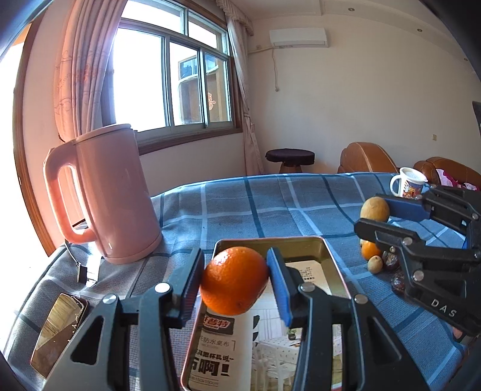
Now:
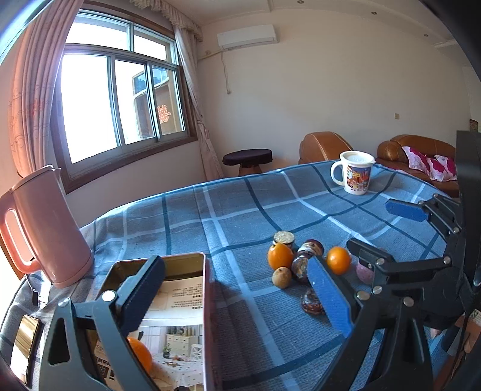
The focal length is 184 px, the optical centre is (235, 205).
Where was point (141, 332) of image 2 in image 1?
[257, 316]
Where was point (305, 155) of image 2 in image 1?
[347, 163]
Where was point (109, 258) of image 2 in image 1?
[188, 235]
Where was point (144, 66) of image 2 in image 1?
[197, 52]
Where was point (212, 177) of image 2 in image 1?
[253, 170]
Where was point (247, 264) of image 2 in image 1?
[343, 252]
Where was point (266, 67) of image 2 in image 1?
[316, 70]
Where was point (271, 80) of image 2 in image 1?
[319, 83]
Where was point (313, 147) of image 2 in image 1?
[357, 156]
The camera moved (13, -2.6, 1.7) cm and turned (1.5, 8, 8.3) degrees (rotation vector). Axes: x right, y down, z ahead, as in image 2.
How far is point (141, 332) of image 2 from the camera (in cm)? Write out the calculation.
Match in image 1: (257, 316)
Lens distortion: too large to triangulate
Depth by eye ≈ 16.0 cm
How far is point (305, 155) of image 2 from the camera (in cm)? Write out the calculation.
Match in image 1: (347, 163)
Lens distortion: too large to triangulate
Depth by eye ≈ 172.5 cm
